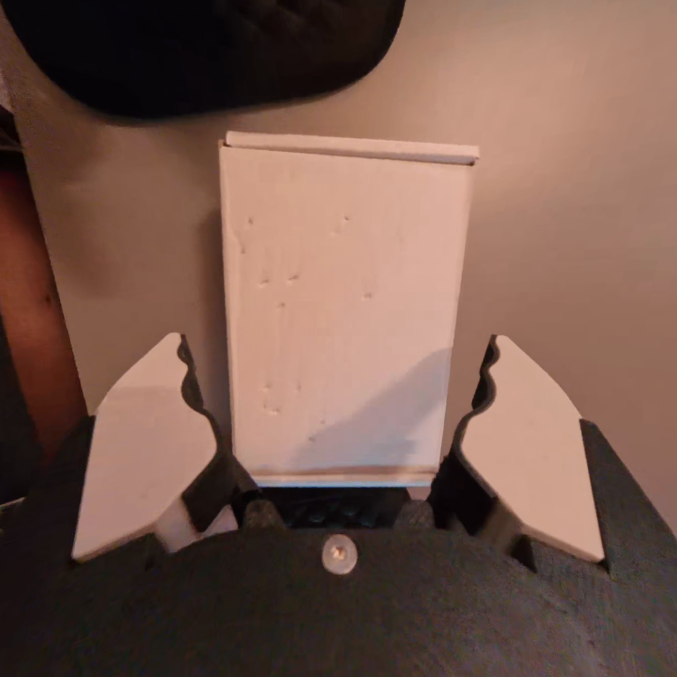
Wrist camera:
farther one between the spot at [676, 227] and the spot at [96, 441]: spot at [676, 227]
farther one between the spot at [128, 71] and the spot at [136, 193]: spot at [136, 193]
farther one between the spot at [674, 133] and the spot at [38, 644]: spot at [674, 133]
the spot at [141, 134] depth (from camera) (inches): 6.4
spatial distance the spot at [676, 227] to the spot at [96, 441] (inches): 12.4
